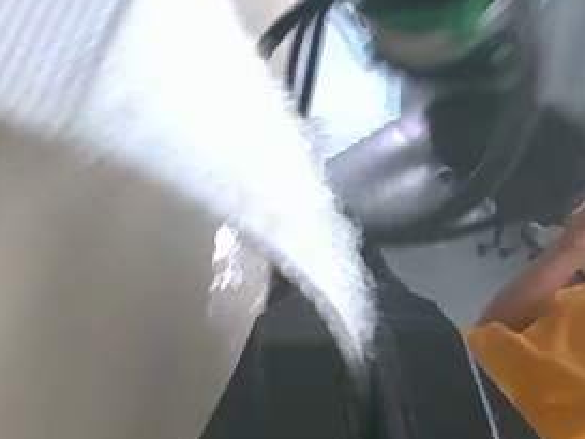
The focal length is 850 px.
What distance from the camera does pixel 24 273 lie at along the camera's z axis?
8.45 inches

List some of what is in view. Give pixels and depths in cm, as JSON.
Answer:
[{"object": "strap", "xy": [114, 46], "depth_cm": 6.4}]

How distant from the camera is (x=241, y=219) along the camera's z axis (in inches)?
2.77

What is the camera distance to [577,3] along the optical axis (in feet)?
0.967

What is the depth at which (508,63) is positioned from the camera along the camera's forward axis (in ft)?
0.935

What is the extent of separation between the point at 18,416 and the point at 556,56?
20.9 centimetres

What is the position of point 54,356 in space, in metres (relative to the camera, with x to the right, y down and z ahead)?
(-0.060, 0.035, 0.209)

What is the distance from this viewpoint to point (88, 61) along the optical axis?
6.2cm

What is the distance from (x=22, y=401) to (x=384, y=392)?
14.7cm

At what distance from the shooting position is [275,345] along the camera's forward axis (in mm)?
73

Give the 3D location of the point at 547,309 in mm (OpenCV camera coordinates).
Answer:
(314, 112, 1043)

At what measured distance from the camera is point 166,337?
0.250 meters

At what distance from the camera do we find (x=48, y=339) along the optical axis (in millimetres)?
210

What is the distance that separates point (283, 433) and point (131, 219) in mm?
209
